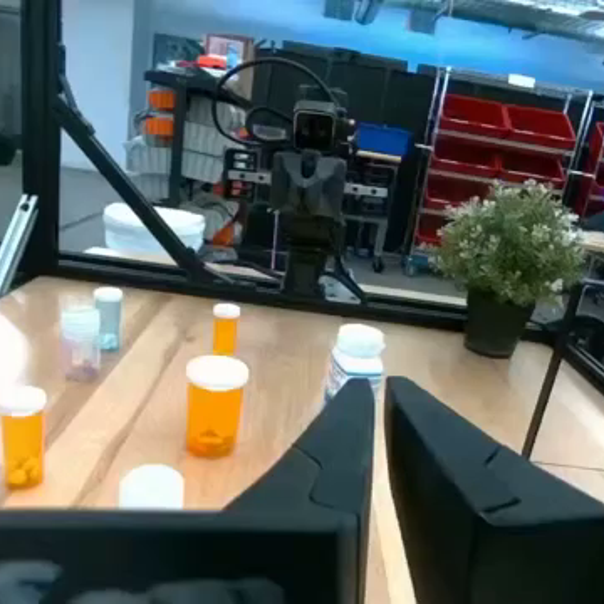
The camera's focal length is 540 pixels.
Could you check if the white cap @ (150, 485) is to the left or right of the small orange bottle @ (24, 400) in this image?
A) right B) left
A)

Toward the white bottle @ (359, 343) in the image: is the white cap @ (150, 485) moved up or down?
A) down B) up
B)

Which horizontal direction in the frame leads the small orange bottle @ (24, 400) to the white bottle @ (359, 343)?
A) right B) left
A)

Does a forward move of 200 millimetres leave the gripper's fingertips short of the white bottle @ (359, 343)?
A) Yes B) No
A)

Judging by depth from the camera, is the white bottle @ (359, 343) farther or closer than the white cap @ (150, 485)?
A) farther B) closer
A)

